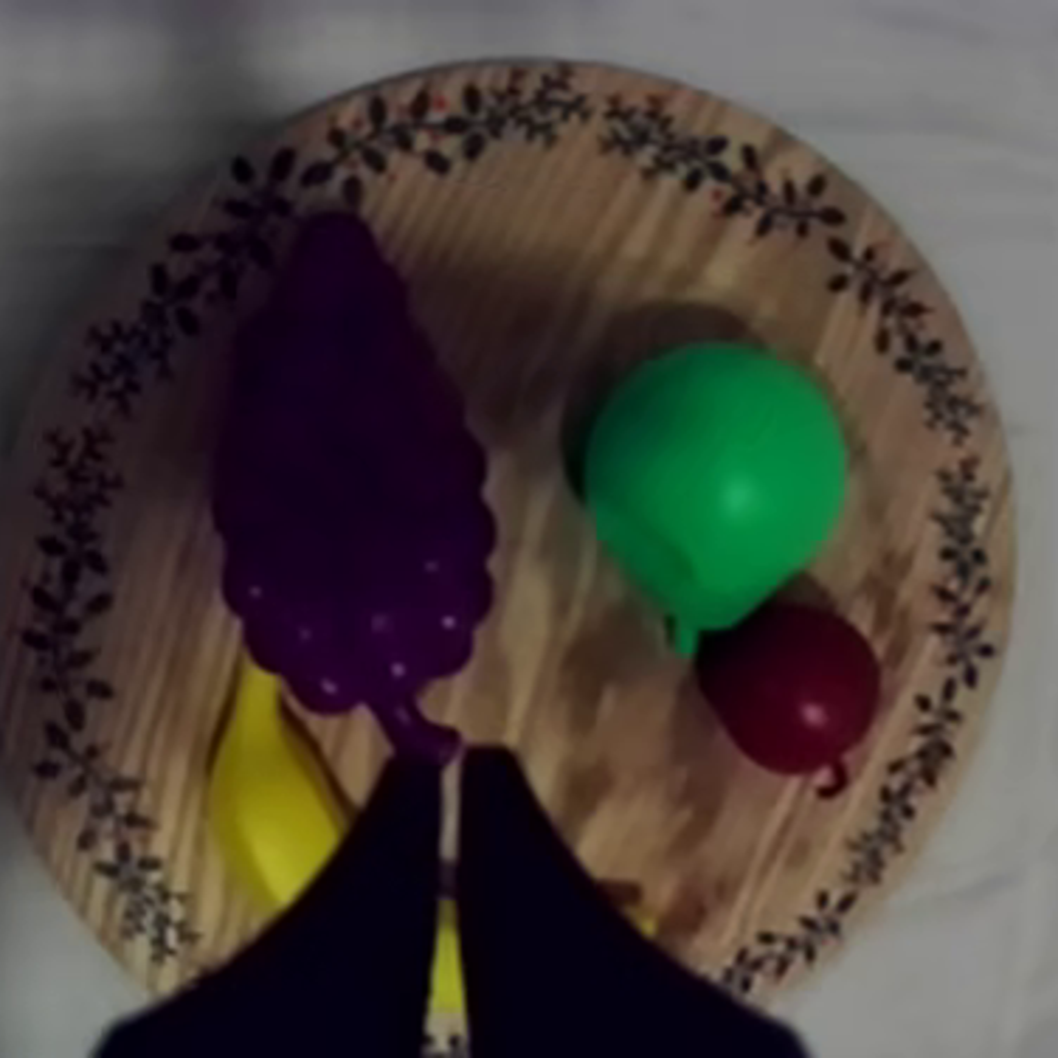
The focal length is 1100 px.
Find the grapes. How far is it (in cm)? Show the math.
Position in the image: (353, 479)
Opposite edges: (353, 218), (353, 707)
Apparent size = 707 − 218 = 489 px
True size ≈ 11.1 cm
Depth = focal length × true size ÷ apparent size = 1100 × 11.1 ÷ 489 = 25.0 cm
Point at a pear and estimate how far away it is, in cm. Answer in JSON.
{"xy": [710, 474], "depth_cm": 24.3}
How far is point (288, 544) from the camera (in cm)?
22.9
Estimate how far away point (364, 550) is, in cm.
22.9
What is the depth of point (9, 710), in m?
0.255
